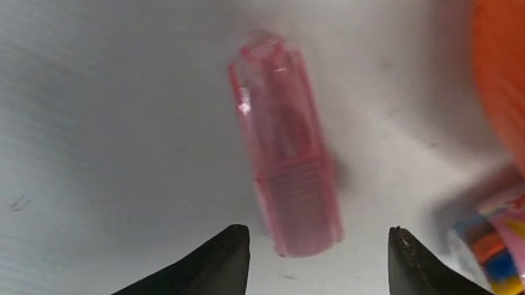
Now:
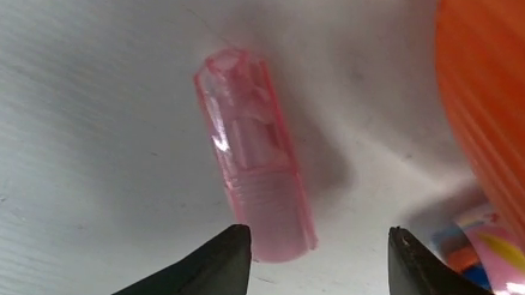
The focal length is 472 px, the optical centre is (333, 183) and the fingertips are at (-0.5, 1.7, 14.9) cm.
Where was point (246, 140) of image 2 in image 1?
[279, 131]
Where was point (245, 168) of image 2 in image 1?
[277, 159]
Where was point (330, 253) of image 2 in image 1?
[353, 246]
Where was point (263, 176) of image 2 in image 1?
[294, 168]
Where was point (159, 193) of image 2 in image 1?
[185, 189]
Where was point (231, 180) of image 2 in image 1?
[264, 172]
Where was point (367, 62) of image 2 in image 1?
[396, 51]
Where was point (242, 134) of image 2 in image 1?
[276, 125]
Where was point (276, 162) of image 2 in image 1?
[308, 153]
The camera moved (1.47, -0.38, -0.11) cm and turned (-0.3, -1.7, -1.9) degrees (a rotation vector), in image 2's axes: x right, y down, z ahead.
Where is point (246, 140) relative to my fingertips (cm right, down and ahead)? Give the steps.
Same point in image 1: (279, 131)
Lens distortion: small
Without the rotation = (279, 131) rotated by (0.3, 1.7, 1.9) degrees = (295, 127)
Shift in x = 295 - 246 = 49 px
Pixels from centre = 295 - 333 = -38 px
Depth = (focal length * move right - pixels from centre * move ahead) / shift = (472 * 1.47 - (-38) * (-0.11)) / 49 = (693.84 - 4.18) / 49 = 689.66 / 49 = 14.1 cm
Right of the camera = (x - centre x) * depth / focal length = (246 - 333) * 14.1 / 472 = -2.6 cm
Down from the camera = (y - centre y) * depth / focal length = (140 - 183) * 14.1 / 472 = -1.3 cm
From the fingertips = (right, down, depth) - fingertips = (-2.6, -1.3, 14.1) - (-0.5, 1.7, 14.9) = (-2.1, -3.0, -0.8) cm
Is that point where the fingertips would close? no
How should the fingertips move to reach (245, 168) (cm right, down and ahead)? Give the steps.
Same point in image 1: (277, 159)
Lens distortion: small
Without the rotation = (277, 159) rotated by (0.3, 1.7, 1.9) degrees = (292, 155)
Shift in x = 292 - 245 = 47 px
Pixels from centre = 292 - 333 = -41 px
Depth = (focal length * move right - pixels from centre * move ahead) / shift = (472 * 1.47 - (-41) * (-0.11)) / 47 = (693.84 - 4.51) / 47 = 689.33 / 47 = 14.7 cm
Right of the camera = (x - centre x) * depth / focal length = (245 - 333) * 14.7 / 472 = -2.7 cm
Down from the camera = (y - centre y) * depth / focal length = (168 - 183) * 14.7 / 472 = -0.5 cm
From the fingertips = (right, down, depth) - fingertips = (-2.7, -0.5, 14.7) - (-0.5, 1.7, 14.9) = (-2.2, -2.2, -0.2) cm
Is that point where the fingertips would close? maybe
